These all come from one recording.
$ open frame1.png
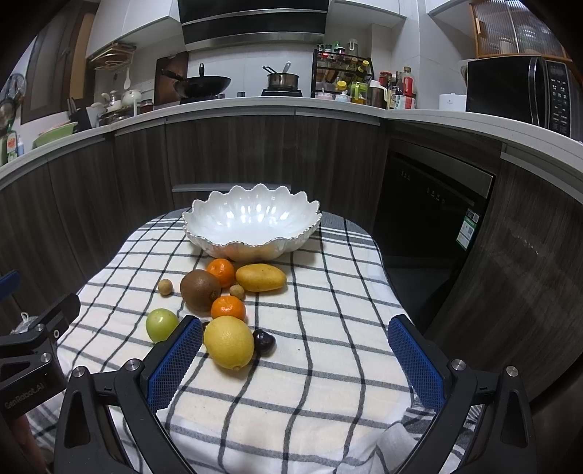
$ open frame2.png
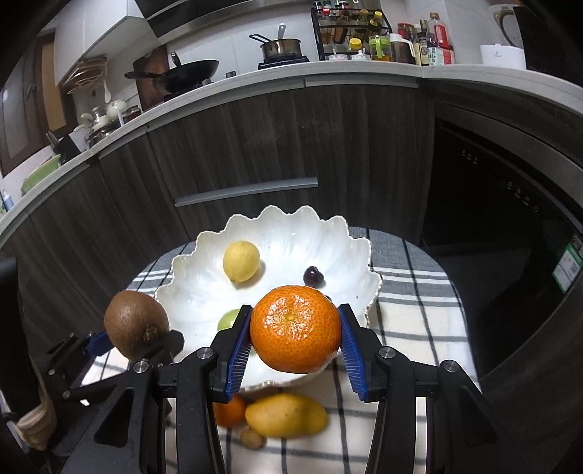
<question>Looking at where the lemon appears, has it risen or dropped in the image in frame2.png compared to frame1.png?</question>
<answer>risen</answer>
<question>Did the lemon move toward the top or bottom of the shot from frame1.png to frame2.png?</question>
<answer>top</answer>
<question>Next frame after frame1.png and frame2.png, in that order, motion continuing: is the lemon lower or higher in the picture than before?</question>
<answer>higher</answer>
